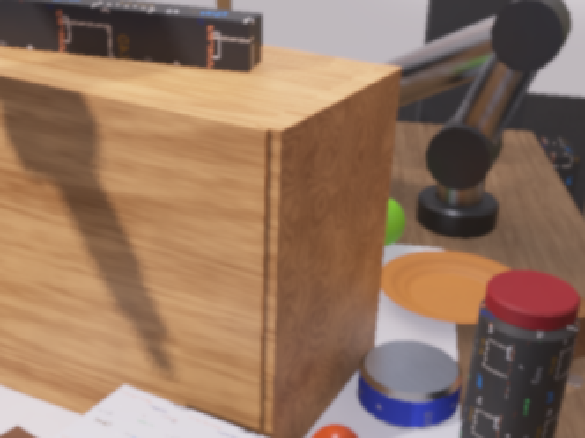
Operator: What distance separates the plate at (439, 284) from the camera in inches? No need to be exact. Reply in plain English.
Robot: Looks like 33 inches.
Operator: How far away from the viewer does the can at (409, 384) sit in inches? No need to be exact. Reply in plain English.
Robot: Maybe 25 inches.
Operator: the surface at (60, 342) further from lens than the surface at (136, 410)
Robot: yes
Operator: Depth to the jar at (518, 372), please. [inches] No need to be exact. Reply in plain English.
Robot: 21 inches from the camera.
